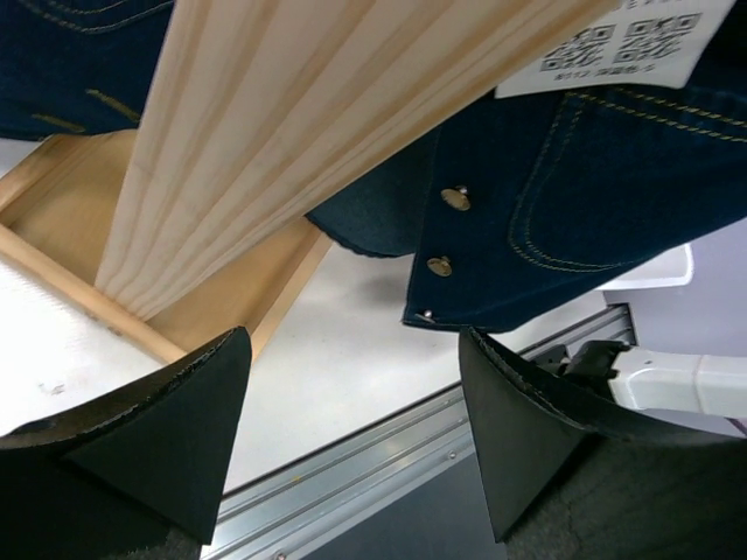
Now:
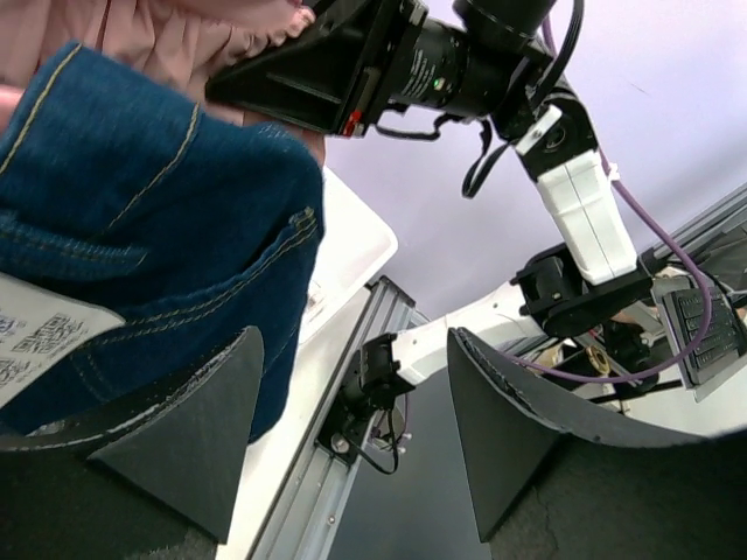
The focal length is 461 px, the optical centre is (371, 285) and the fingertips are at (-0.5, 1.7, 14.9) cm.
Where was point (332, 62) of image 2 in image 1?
out of view
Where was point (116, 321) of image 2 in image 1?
[675, 81]
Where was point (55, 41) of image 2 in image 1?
out of view
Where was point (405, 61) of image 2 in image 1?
out of view
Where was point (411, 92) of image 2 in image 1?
out of view
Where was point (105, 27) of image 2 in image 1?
out of view
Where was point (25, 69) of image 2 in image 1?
out of view
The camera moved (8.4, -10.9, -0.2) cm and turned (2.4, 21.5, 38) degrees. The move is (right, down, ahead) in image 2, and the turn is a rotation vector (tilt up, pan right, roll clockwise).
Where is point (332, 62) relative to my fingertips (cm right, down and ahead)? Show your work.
In image 1: out of view, so can't triangulate
Depth by eye ~ 27.1 cm
Right of the camera = (x - centre x) * depth / focal length = (332 - 371) * 27.1 / 461 = -2.3 cm
Down from the camera = (y - centre y) * depth / focal length = (62 - 285) * 27.1 / 461 = -13.1 cm
Offset = (right, down, depth) - fingertips = (-2.3, -13.1, 27.1) - (-0.5, 1.7, 14.9) = (-1.8, -14.8, 12.2) cm
Would closing now pinch that exact spot? no
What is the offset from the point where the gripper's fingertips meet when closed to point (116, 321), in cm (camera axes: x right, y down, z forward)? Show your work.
In image 1: (675, 81)
Lens distortion: small
Corrected for the turn = (675, 81) rotated by (-2.4, -21.5, -38) degrees = (323, 47)
Disparity in y = 47 - 321 = -274 px
Pixels from centre = 47 - 285 = -238 px
Depth = (focal length * move down - pixels from centre * move ahead) / disparity = (461 * (-10.9) - (-238) * (-0.2)) / (-274) = (-5024.9 - 47.6) / (-274) = -5072.5 / (-274) = 18.5 cm
Right of the camera ~ -10.4 cm
Down from the camera ~ 1.5 cm
Offset = (right, down, depth) - fingertips = (-10.4, 1.5, 18.5) - (-0.5, 1.7, 14.9) = (-9.9, -0.2, 3.6) cm
Would closing now pinch that exact spot? no
